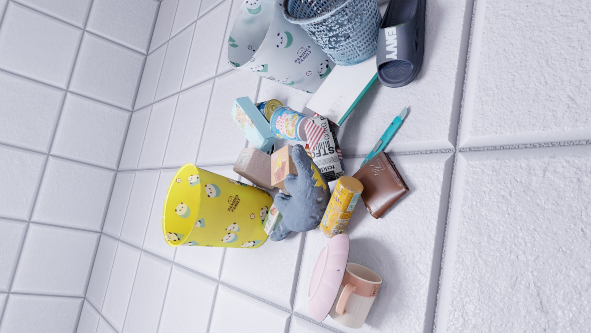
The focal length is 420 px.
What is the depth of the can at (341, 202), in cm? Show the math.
Opposite edges: (353, 177), (329, 237)
Real span ≈ 14.5 cm
Span in the image = √((353 - 329)² + (237 - 177)²) = 65 px
Distance from the camera = focal length × real span / span in the image = 420 × 14.5 / 65 = 93.7 cm
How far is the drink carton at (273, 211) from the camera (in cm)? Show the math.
Opposite edges: (285, 190), (266, 233)
Real span ≈ 13.2 cm
Span in the image = √((285 - 266)² + (233 - 190)²) = 47 px
Distance from the camera = focal length × real span / span in the image = 420 × 13.2 / 47 = 118.0 cm
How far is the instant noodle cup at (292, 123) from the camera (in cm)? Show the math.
Opposite edges: (269, 120), (304, 126)
Real span ≈ 9.8 cm
Span in the image = √((304 - 269)² + (126 - 120)²) = 36 px
Distance from the camera = focal length × real span / span in the image = 420 × 9.8 / 36 = 114.3 cm
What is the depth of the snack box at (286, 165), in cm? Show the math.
Opposite edges: (284, 145), (284, 192)
Real span ≈ 12.5 cm
Span in the image = 192 - 145 = 47 px
Distance from the camera = focal length × real span / span in the image = 420 × 12.5 / 47 = 111.7 cm
